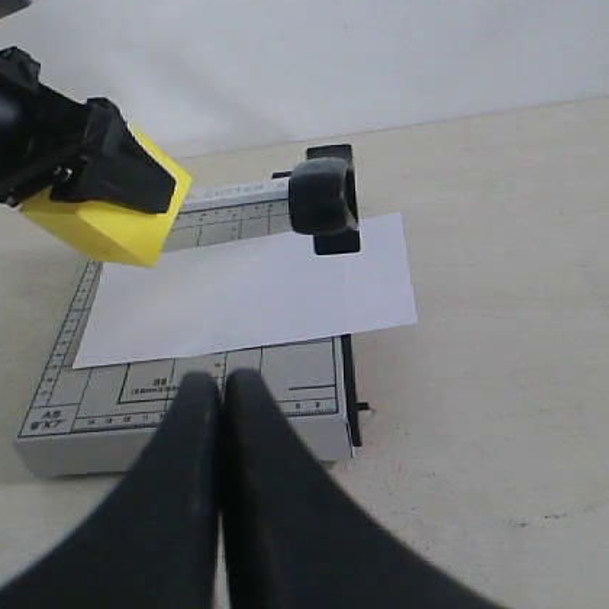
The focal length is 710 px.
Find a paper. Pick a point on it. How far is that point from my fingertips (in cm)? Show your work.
Where the fingertips would meet: pixel (220, 419), depth ≈ 12.0 cm
Paper: pixel (263, 290), depth ≈ 44.8 cm
Forward = object depth - fingertip depth = 44.8 - 12.0 = 32.8 cm
Right of the fingertips ≈ 2.5 cm
Down from the fingertips ≈ 0.7 cm
Distance = sqrt(forward^2 + right^2 + down^2) = sqrt(32.8^2 + 2.5^2 + 0.7^2) = 32.9 cm
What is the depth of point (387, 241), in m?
0.459
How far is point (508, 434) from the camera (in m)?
0.368
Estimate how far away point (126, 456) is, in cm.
38.6
